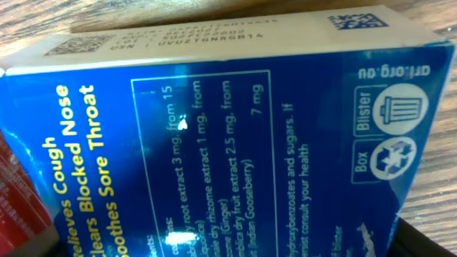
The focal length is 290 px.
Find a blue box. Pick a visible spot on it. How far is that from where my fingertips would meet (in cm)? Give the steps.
Where the fingertips would meet: pixel (230, 201), depth: about 9.5 cm
Blue box: pixel (217, 138), depth: about 5.1 cm
Ahead = object depth - fingertip depth = 5.1 - 9.5 = -4.4 cm
Right of the fingertips: about -0.2 cm
Down from the fingertips: about -2.7 cm
Distance = sqrt(ahead^2 + right^2 + down^2) = sqrt((-4.4)^2 + (-0.2)^2 + (-2.7)^2) = 5.2 cm
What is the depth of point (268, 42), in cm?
5.0
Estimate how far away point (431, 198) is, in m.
0.096
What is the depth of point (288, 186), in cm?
5.4
